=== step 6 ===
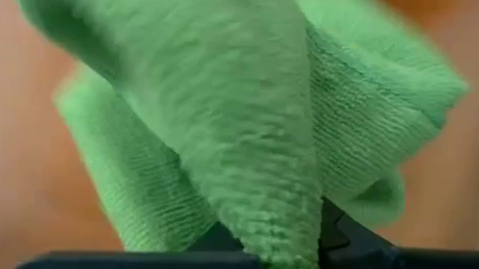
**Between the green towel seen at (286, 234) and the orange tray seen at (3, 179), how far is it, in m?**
0.233 m

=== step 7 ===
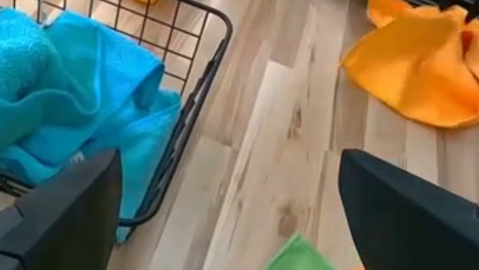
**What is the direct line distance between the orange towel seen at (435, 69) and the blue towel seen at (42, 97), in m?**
0.444 m

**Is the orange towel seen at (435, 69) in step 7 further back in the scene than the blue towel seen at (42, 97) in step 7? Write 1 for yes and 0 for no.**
1

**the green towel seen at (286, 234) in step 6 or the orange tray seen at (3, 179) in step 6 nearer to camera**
The green towel

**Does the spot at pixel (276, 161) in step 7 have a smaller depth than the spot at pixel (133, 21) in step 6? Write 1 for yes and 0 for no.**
0

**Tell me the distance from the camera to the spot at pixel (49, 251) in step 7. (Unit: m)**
0.064 m

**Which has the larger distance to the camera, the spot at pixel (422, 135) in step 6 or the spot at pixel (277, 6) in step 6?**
The spot at pixel (422, 135) in step 6

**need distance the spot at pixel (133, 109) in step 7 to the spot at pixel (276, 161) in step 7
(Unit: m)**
0.168 m

